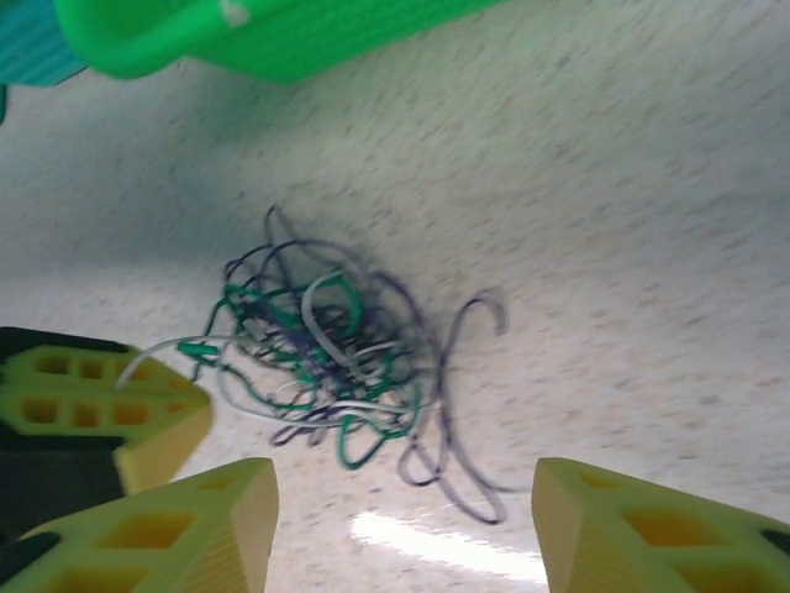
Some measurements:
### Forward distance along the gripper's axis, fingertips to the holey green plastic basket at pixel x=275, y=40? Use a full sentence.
The forward distance from the fingertips along the tool axis to the holey green plastic basket at pixel x=275, y=40 is 164 mm.

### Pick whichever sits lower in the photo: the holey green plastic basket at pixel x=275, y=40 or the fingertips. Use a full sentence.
In the photo, the fingertips appear lower than the holey green plastic basket at pixel x=275, y=40.

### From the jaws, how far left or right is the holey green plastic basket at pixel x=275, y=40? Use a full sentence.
For the fingers to line up with the holey green plastic basket at pixel x=275, y=40, the hand should shift 54 mm left.

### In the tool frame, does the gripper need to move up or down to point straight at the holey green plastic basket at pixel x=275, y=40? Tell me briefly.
It's up in the gripper's frame.

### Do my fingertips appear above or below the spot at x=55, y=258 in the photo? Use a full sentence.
In the photo, the fingertips are below the spot at x=55, y=258.

